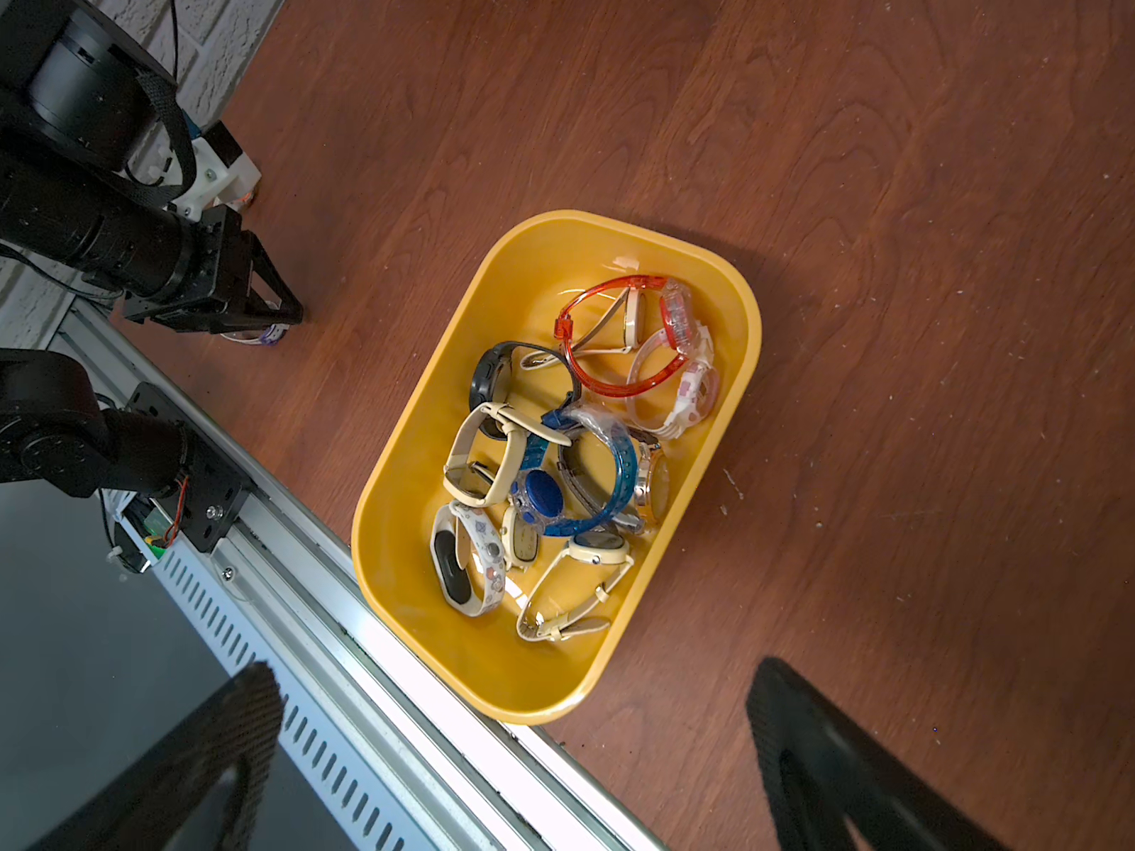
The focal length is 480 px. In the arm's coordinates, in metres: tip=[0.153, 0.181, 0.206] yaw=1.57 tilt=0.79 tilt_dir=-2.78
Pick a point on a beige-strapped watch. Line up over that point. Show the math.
Beige-strapped watch: pixel (599, 547)
Where the gripper would land: (622, 616)
Error right in the image ≈ -0.015 m
Error up in the image ≈ 0.029 m
Image right, in the arm's axes = (cos(yaw), sin(yaw)) = (cos(1.57), sin(1.57)) = (0.001, 1.000)
Image up, in the arm's axes = (-sin(yaw), cos(yaw)) = (-1.000, 0.001)
Move = error right × image right + error up × image up = -0.015 × (0.001, 1.000) + 0.029 × (-1.000, 0.001) = (-0.029, -0.015) m
New position = tip + move = (0.153, 0.181) + (-0.029, -0.015) = (0.124, 0.166) m
Length of the move = √((-0.029)² + (-0.015)²) = 0.033 m
Lined up before moving (within 0.02 m)? 0.033 ≥ 0.02, so no
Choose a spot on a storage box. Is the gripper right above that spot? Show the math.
Storage box: pixel (565, 249)
Where the gripper would land: (622, 616)
Error right in the image ≈ -0.027 m
Error up in the image ≈ 0.198 m
Image right, in the arm's axes = (cos(yaw), sin(yaw)) = (cos(1.57), sin(1.57)) = (0.001, 1.000)
Image up, in the arm's axes = (-sin(yaw), cos(yaw)) = (-1.000, 0.001)
Move = error right × image right + error up × image up = -0.027 × (0.001, 1.000) + 0.198 × (-1.000, 0.001) = (-0.198, -0.027) m
New position = tip + move = (0.153, 0.181) + (-0.198, -0.027) = (-0.045, 0.154) m
Length of the move = √((-0.198)² + (-0.027)²) = 0.200 m
Lined up (within 0.02 m)? 0.200 ≥ 0.02, so no
